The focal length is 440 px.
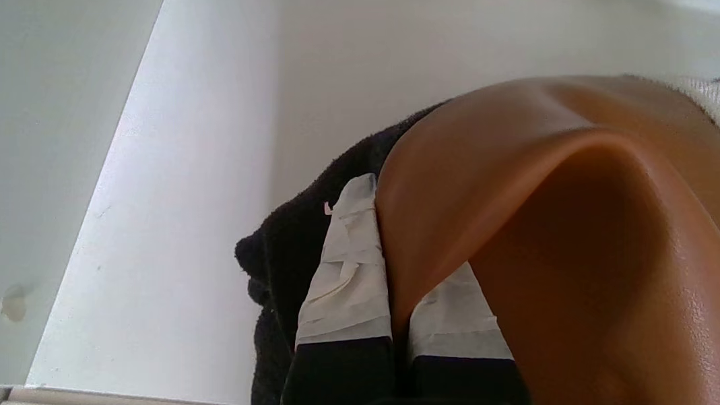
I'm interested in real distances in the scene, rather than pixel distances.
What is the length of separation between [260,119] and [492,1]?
0.892 ft

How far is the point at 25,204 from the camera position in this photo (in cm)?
22.7

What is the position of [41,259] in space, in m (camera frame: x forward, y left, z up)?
(0.247, 0.187, -0.034)

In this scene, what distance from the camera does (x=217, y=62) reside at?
0.385 meters

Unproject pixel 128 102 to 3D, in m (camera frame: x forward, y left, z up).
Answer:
(0.325, 0.176, 0.076)

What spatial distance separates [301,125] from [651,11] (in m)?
0.405

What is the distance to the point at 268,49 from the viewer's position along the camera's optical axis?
398 mm

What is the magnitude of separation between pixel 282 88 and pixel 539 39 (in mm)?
262

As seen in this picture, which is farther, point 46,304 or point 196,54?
point 196,54

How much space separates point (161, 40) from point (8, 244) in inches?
8.42

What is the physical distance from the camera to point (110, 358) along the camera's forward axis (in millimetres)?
285

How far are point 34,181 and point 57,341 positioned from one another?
11.2cm

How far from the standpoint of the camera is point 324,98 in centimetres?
38.9

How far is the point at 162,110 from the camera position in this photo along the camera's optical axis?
360 millimetres

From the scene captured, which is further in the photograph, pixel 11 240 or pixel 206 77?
pixel 206 77

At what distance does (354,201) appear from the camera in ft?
0.412

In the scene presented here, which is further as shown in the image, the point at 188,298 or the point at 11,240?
the point at 188,298

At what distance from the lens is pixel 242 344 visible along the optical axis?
0.987 feet

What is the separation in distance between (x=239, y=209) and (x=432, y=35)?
251 millimetres

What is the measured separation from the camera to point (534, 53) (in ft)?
1.439

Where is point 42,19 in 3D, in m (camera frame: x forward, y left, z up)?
(0.219, 0.164, 0.094)
